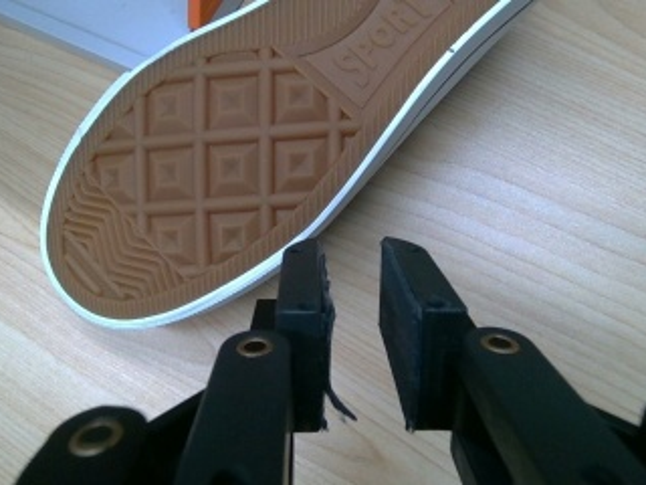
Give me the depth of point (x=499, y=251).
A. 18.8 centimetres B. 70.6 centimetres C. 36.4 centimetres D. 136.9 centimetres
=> A
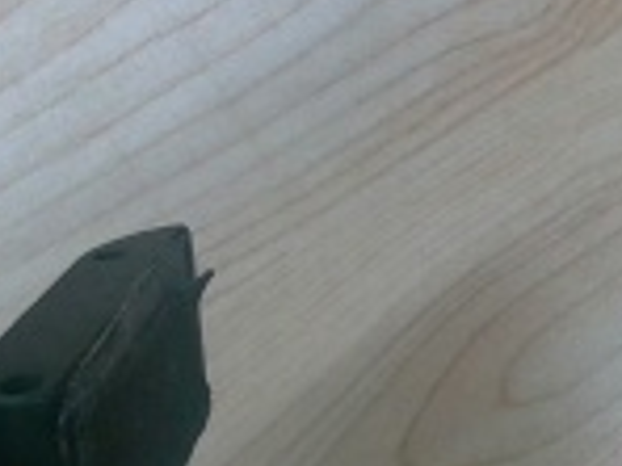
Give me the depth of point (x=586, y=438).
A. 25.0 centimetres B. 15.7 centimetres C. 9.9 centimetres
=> B
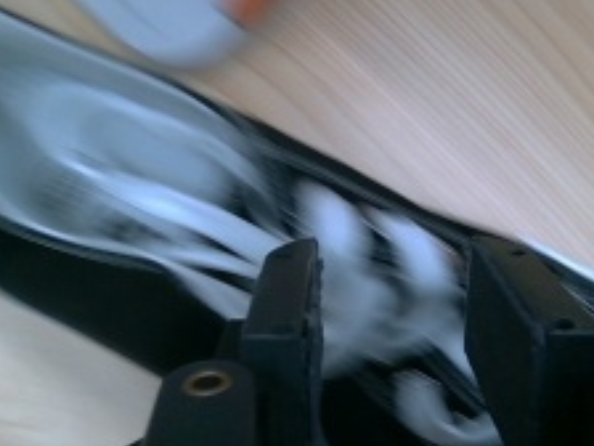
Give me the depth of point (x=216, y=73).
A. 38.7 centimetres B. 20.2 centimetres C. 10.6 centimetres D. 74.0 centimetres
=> B
